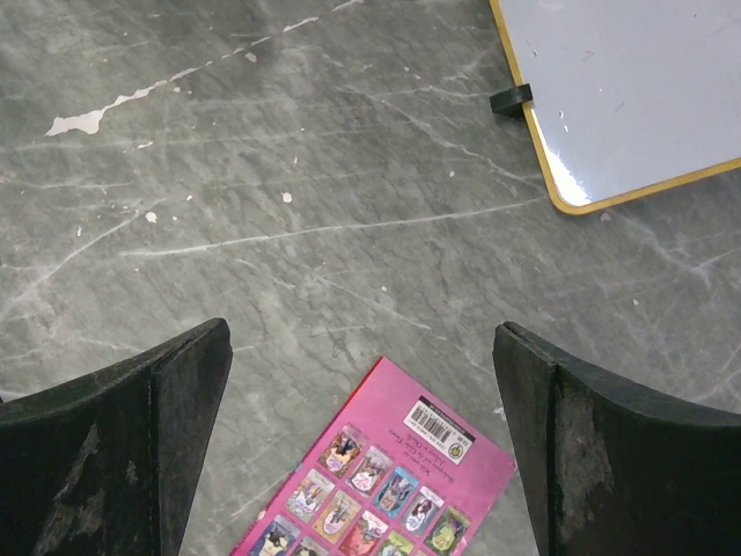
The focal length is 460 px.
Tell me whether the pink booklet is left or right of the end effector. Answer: Right.
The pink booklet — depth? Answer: 32.0 cm.
